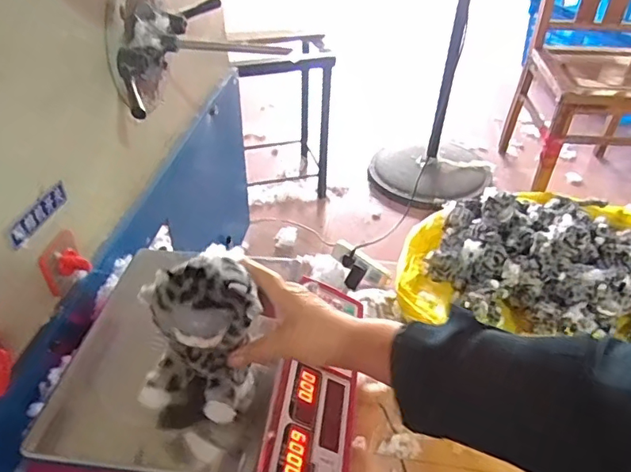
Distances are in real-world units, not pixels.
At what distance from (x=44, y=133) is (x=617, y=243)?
4.475 feet

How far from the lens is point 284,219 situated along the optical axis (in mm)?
1567

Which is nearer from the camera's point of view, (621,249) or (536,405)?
(536,405)

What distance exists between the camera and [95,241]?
677 mm

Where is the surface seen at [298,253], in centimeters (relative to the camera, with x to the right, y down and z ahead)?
(-5.1, 5.1, 155.0)

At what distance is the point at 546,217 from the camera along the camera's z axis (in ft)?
4.65

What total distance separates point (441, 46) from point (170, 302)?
170.3cm

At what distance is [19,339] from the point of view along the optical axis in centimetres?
53.8

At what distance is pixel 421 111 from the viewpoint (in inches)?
87.84

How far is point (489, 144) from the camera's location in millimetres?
2197

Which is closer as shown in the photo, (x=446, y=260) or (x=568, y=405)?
(x=568, y=405)

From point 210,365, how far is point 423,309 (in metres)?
0.67

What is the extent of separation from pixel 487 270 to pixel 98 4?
106.9 centimetres

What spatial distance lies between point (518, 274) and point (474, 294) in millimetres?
136

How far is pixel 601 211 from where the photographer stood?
4.858 feet

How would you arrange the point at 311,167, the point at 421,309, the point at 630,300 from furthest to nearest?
the point at 311,167 → the point at 630,300 → the point at 421,309

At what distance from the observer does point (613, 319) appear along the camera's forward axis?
1256 mm

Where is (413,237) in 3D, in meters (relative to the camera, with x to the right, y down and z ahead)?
(0.255, 0.005, 1.357)

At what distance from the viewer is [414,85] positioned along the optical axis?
2.12 m

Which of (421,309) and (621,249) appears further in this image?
(621,249)

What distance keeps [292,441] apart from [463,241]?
95.4 cm

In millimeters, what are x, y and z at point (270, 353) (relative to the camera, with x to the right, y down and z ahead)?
(-40, 106, 470)

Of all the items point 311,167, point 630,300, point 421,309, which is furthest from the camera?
point 311,167
